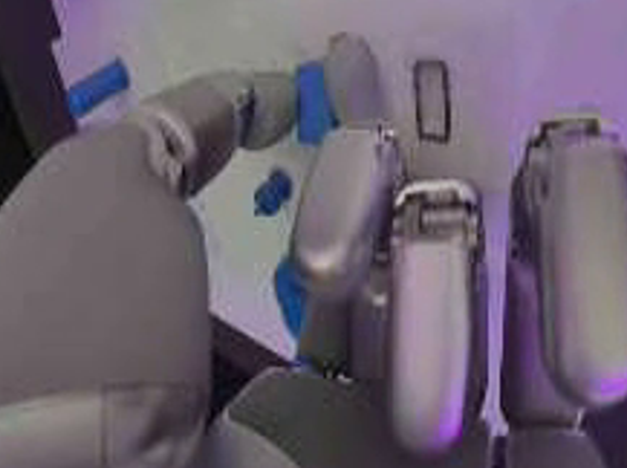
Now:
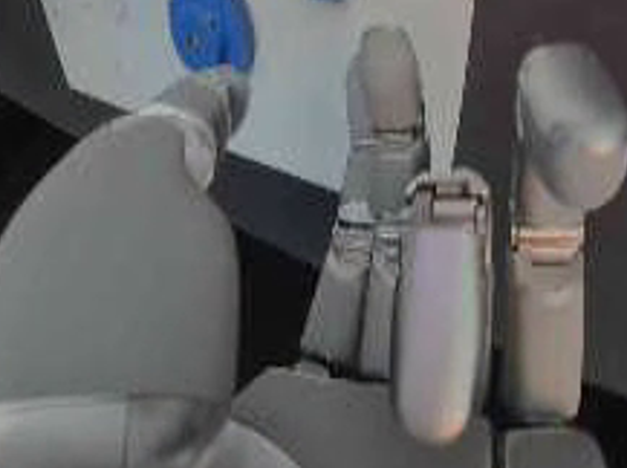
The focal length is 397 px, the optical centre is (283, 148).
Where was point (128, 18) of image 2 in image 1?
[223, 259]
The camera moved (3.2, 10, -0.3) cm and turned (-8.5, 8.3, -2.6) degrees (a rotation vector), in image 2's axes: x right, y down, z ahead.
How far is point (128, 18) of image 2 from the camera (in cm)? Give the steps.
In image 1: (223, 259)
Lens distortion: too large to triangulate
Estimated depth ≈ 28.7 cm
